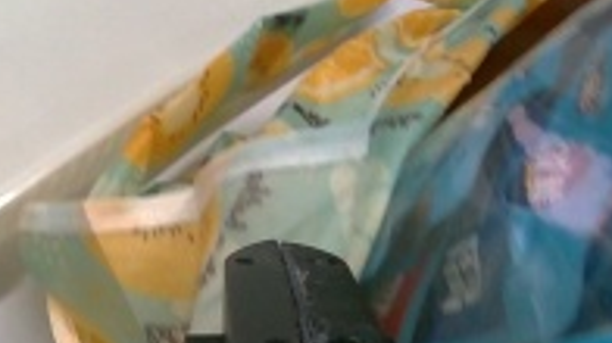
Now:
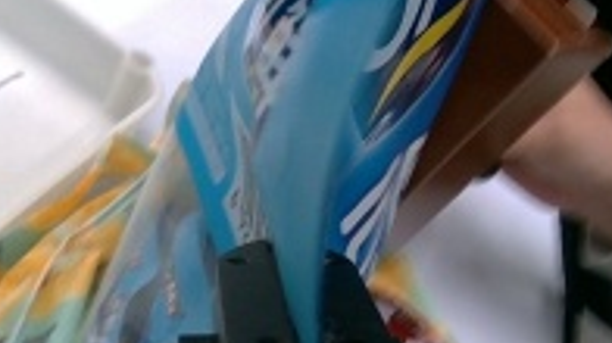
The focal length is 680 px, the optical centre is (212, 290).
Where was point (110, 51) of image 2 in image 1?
out of view
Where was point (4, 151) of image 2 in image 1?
out of view
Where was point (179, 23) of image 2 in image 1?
out of view
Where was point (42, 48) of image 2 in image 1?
out of view
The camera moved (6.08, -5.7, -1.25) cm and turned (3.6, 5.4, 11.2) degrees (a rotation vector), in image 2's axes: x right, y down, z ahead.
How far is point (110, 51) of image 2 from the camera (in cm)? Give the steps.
Same point in image 1: out of view, so can't triangulate
Depth ≈ 35.0 cm
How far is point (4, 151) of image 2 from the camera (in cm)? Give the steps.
Same point in image 1: out of view, so can't triangulate
Depth ≈ 32.1 cm
